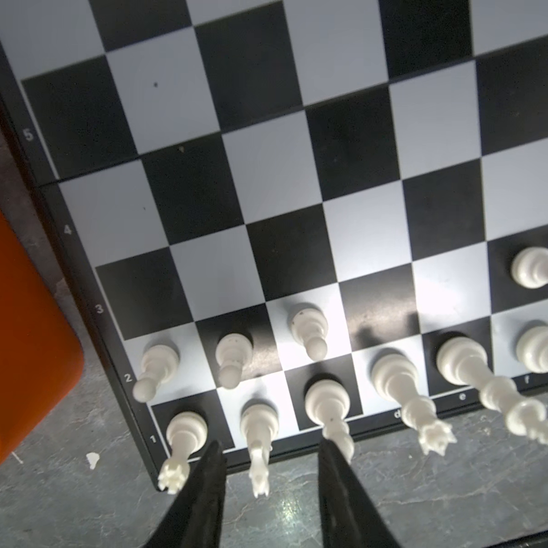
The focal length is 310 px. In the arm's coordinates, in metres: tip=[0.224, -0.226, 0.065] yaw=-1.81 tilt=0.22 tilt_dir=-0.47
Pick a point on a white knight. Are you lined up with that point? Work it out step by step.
White knight: at (260, 445)
Going straight down, the gripper lands at: (264, 372)
Offset right in the picture ~ -0.003 m
Offset up in the picture ~ -0.016 m
Picture right, in the arm's axes = (cos(yaw), sin(yaw)) = (cos(-1.81), sin(-1.81)) = (-0.237, -0.972)
Picture up, in the arm's axes = (-sin(yaw), cos(yaw)) = (0.972, -0.237)
Move = offset right * picture right + offset up * picture up = -0.003 * (-0.237, -0.972) + (-0.016) * (0.972, -0.237) = (-0.015, 0.007) m
Goal = tip + move = (0.224, -0.226) + (-0.015, 0.007) = (0.209, -0.219) m
Length of the move = sqrt((-0.015)**2 + 0.007**2) = 0.017 m
Lined up (within 0.02 m)? 0.017 < 0.02, so yes
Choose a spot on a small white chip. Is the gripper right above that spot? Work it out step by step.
Small white chip: at (92, 459)
Going straight down, the gripper lands at: (264, 372)
Offset right in the picture ~ -0.094 m
Offset up in the picture ~ -0.058 m
Picture right, in the arm's axes = (cos(yaw), sin(yaw)) = (cos(-1.81), sin(-1.81)) = (-0.237, -0.972)
Picture up, in the arm's axes = (-sin(yaw), cos(yaw)) = (0.972, -0.237)
Move = offset right * picture right + offset up * picture up = -0.094 * (-0.237, -0.972) + (-0.058) * (0.972, -0.237) = (-0.034, 0.105) m
Goal = tip + move = (0.224, -0.226) + (-0.034, 0.105) = (0.190, -0.121) m
Length of the move = sqrt((-0.034)**2 + 0.105**2) = 0.110 m
Lined up (within 0.02 m)? 0.110 >= 0.02, so no
